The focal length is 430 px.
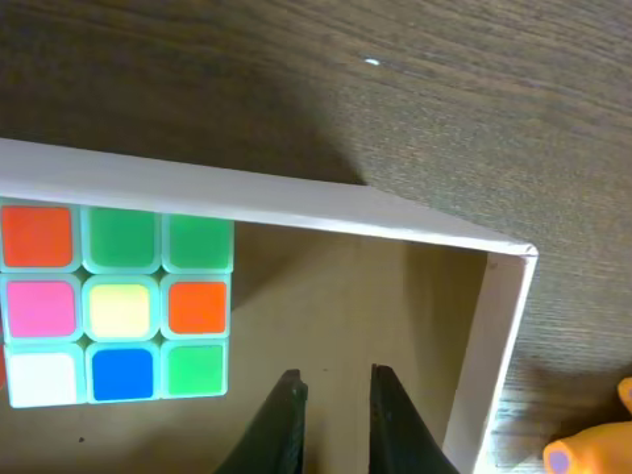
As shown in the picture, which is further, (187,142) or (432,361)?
(432,361)

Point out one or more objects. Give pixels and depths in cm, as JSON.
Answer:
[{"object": "cube", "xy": [116, 303], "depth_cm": 11.4}, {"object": "orange toy", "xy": [626, 428], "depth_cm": 22.9}]

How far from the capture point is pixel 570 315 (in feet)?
0.739

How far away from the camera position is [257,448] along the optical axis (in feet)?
0.203

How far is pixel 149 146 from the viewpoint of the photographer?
0.525ft

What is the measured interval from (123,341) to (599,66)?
0.228 m

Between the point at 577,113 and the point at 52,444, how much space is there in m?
0.274

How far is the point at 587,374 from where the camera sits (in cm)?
23.8

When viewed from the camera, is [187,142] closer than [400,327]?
Yes

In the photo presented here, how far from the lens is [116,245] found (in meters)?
0.111

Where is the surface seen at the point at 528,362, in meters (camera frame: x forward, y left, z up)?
(0.226, -0.114, -0.068)

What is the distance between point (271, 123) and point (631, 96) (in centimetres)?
17.5

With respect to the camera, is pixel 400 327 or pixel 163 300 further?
pixel 400 327

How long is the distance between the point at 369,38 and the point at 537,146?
9.5 centimetres

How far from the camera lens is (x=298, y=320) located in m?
0.190

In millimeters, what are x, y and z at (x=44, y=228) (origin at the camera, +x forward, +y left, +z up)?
(106, 67, 2)

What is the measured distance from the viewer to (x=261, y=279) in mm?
182

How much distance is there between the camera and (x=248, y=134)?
0.167m
